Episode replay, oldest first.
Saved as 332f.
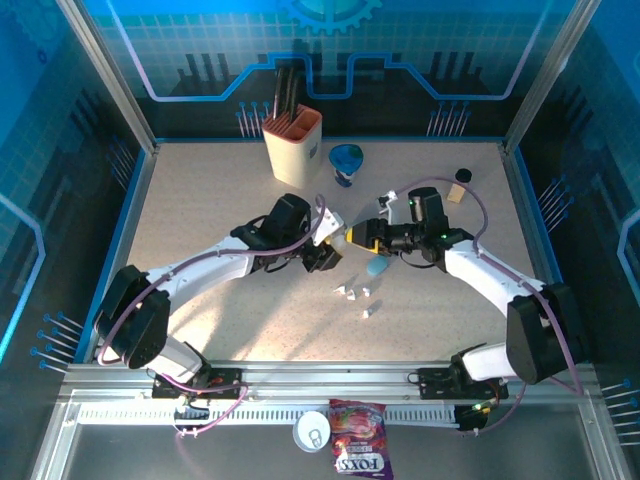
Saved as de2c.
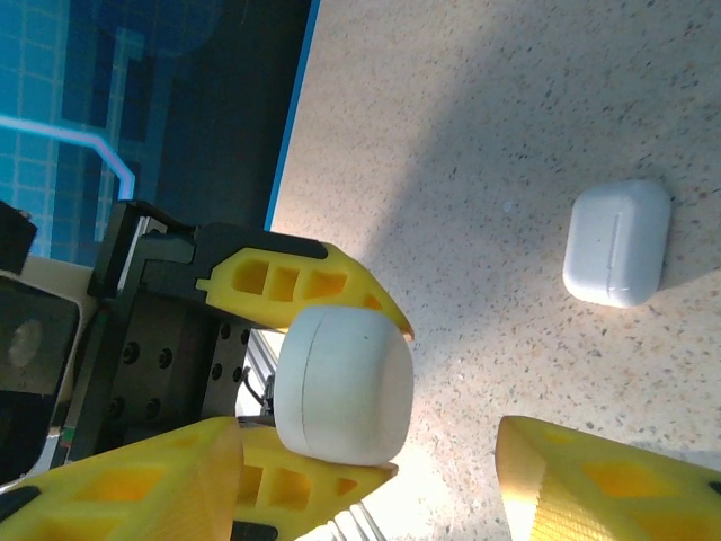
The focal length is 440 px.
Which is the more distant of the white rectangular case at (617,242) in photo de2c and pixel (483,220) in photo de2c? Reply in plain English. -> Between pixel (483,220) in photo de2c and the white rectangular case at (617,242) in photo de2c, the one that lies farther from the camera is pixel (483,220) in photo de2c.
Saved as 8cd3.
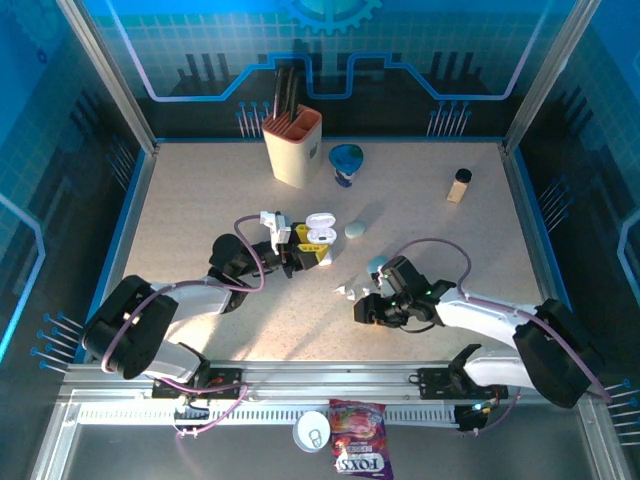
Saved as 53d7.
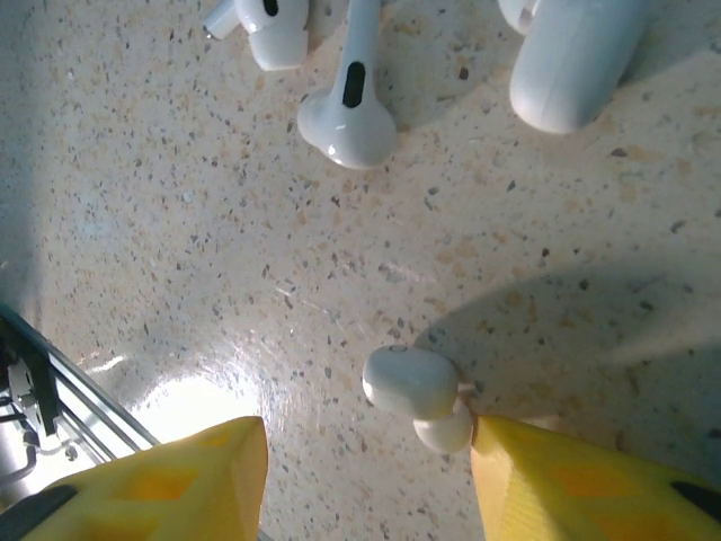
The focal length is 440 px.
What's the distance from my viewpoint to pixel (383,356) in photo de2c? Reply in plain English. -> From the lens, pixel (383,356) in photo de2c is about 11.2 cm away.
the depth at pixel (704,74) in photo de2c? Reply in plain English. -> The z-distance from the camera to pixel (704,74) in photo de2c is 19.6 cm.
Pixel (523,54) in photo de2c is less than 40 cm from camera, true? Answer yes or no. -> yes
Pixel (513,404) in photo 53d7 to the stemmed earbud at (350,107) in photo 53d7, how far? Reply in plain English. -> The Euclidean distance from pixel (513,404) in photo 53d7 to the stemmed earbud at (350,107) in photo 53d7 measures 6.7 cm.
